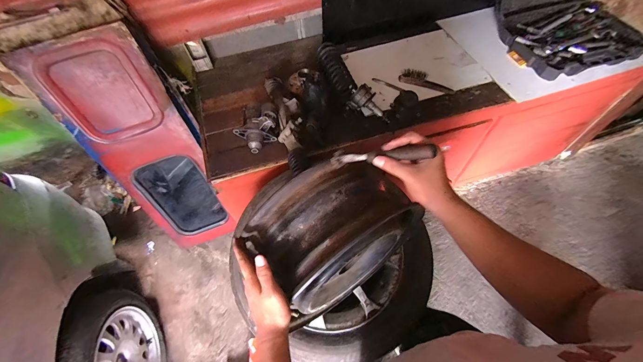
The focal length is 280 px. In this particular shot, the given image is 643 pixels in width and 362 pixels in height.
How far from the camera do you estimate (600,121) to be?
1383 millimetres

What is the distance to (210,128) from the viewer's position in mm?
1011

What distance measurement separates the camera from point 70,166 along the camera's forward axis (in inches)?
65.08

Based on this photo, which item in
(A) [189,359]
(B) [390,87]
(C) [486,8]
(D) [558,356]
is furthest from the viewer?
(A) [189,359]

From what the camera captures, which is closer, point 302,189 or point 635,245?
point 302,189

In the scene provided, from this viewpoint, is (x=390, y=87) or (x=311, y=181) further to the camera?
(x=390, y=87)

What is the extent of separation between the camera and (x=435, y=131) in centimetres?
102.2

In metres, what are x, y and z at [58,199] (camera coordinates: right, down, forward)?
(-1.021, 0.073, 1.078)

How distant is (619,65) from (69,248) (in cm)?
214.7

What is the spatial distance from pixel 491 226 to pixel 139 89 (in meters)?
1.077

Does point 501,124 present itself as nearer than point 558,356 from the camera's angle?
No

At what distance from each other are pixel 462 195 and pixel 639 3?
99.2 centimetres

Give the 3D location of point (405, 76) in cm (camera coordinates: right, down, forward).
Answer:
(31.9, -39.5, 105.0)

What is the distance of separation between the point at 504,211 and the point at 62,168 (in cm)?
252.7

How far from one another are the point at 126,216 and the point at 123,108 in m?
0.811

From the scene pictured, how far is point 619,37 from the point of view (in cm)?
107.6

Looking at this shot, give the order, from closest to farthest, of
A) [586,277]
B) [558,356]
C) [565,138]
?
[558,356] < [586,277] < [565,138]

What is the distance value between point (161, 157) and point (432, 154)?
1074 millimetres

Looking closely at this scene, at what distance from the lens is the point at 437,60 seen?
1134 millimetres

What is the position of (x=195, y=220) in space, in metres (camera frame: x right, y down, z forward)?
(-0.629, 0.196, 1.383)

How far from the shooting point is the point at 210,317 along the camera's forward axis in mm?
1391

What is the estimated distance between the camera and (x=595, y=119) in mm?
1365

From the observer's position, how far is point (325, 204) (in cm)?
47.7
